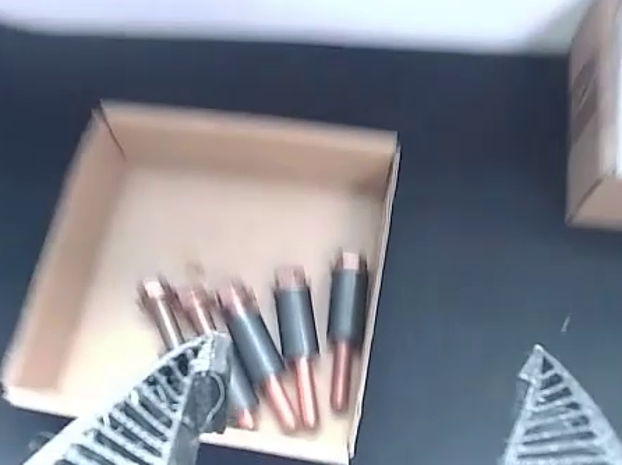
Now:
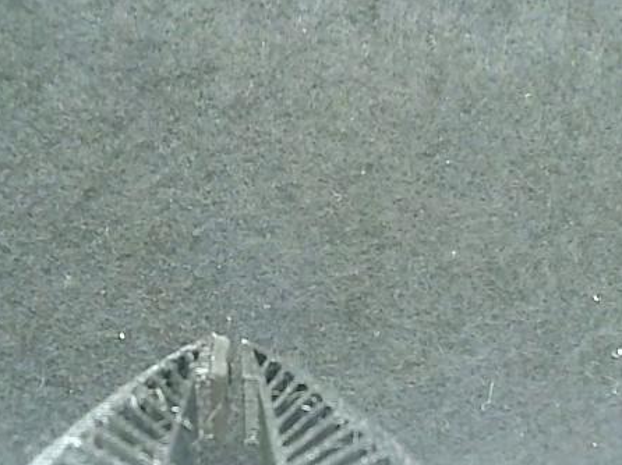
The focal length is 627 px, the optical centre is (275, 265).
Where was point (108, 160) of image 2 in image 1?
out of view
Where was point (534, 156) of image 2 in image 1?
out of view
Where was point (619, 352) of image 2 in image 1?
out of view
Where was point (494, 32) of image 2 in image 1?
out of view
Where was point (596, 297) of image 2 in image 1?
out of view
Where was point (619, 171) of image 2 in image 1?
out of view
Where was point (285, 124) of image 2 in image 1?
out of view
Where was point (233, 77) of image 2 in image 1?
out of view
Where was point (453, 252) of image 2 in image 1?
out of view
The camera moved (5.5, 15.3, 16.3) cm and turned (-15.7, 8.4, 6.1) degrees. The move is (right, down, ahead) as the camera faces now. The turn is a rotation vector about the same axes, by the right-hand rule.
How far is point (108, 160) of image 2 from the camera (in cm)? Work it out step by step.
Same point in image 1: out of view, so can't triangulate
Depth ≈ 14.4 cm
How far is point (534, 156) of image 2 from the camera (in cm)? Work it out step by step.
Same point in image 1: out of view, so can't triangulate
Depth ≈ 14.5 cm
